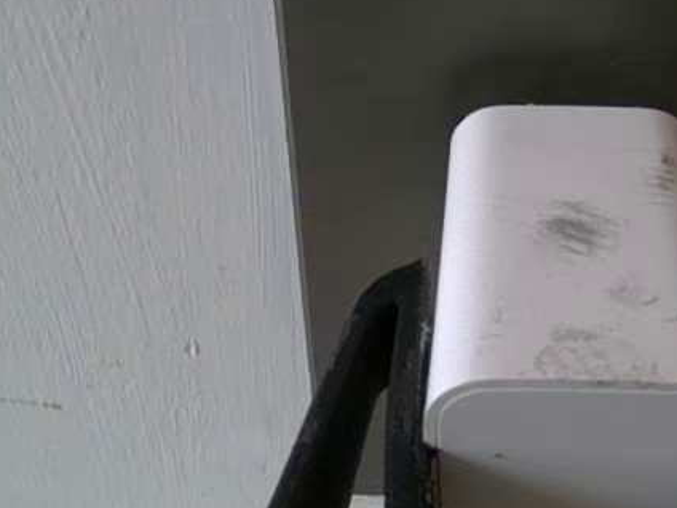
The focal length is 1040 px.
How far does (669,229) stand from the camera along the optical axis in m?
0.10

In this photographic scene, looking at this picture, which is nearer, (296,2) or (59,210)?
(296,2)

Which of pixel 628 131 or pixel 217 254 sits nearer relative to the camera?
pixel 628 131

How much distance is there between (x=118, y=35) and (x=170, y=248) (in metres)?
0.03

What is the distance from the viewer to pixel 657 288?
9.7 cm

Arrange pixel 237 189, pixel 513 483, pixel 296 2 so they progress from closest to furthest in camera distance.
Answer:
pixel 513 483
pixel 296 2
pixel 237 189

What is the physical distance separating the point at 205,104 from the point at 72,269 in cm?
3.5

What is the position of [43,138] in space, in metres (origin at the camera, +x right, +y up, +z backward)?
(-0.039, 0.015, -0.148)

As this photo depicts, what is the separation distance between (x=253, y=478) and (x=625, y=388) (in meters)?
0.10

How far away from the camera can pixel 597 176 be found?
4.31 inches

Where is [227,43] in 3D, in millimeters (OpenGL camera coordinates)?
(-13, 26, -136)

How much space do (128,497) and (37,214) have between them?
0.06m

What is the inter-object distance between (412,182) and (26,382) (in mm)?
78

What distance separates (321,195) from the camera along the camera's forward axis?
136mm

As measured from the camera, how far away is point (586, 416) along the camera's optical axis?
0.09 metres

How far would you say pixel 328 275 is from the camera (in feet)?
0.47

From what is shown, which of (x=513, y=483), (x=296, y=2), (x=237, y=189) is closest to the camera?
(x=513, y=483)

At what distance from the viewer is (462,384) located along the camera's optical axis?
9.1cm

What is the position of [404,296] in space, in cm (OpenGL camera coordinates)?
(0.8, -0.5, -12.1)

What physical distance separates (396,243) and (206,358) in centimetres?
4.3

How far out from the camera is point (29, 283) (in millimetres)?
162

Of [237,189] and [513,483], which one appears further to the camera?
[237,189]

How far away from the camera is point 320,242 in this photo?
14.0cm
